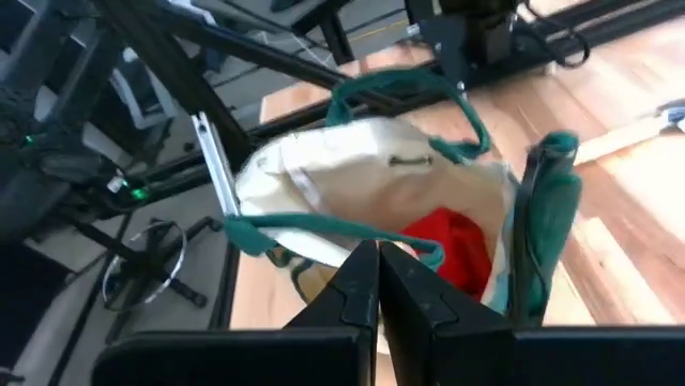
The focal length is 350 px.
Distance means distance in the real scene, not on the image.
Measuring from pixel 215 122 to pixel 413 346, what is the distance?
0.448m

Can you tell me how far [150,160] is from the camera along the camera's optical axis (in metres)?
2.668

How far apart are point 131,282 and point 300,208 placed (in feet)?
5.874

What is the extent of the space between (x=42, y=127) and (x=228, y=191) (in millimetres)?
284

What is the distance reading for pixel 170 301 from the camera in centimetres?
160.8

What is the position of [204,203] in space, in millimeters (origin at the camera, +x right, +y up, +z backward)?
(-819, -48, -1982)

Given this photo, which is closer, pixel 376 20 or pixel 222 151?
pixel 222 151

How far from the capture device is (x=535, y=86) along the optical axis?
414 mm

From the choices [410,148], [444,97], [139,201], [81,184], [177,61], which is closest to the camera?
[410,148]

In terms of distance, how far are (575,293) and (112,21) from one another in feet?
1.603

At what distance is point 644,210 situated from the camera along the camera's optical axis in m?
0.282

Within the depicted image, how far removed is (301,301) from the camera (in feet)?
1.139

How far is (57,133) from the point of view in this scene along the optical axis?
487mm

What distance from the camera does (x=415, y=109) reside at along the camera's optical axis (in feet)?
1.537

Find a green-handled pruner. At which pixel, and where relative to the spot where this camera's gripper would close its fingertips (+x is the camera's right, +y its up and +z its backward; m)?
[545,219], offset (0.072, 0.008, -0.035)

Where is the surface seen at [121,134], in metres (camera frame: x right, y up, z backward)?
(-1.685, 0.447, -2.555)

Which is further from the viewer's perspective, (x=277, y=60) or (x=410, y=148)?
(x=277, y=60)

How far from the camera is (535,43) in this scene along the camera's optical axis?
421 mm
